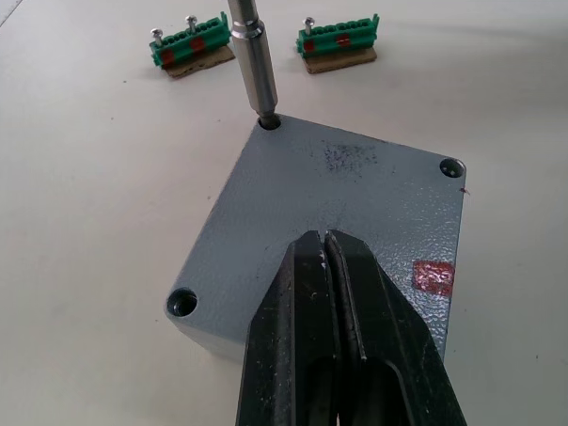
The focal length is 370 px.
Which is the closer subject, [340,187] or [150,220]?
[340,187]

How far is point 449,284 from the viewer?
0.099 m

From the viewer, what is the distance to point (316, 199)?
0.113 meters

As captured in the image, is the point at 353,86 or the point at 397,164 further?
the point at 353,86

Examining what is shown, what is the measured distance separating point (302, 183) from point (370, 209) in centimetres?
2.2

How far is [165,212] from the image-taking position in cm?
17.7

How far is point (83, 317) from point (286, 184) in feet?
0.346

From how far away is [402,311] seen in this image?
0.066 meters

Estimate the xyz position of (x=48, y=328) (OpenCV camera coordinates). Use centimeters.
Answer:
(-9.7, 4.8, 15.1)

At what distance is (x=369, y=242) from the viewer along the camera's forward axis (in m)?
0.106

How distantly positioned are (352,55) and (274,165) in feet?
0.455

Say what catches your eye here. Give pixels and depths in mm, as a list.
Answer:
- grey lid (353, 197): 113 mm
- small red sticker (432, 276): 100 mm

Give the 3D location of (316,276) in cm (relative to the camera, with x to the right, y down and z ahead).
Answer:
(0.6, 1.2, 7.2)

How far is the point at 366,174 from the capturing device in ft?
0.385

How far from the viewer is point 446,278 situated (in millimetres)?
100

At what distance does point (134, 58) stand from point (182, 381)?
19.5 cm

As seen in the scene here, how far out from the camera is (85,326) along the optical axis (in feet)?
0.496

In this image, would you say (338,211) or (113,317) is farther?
(113,317)
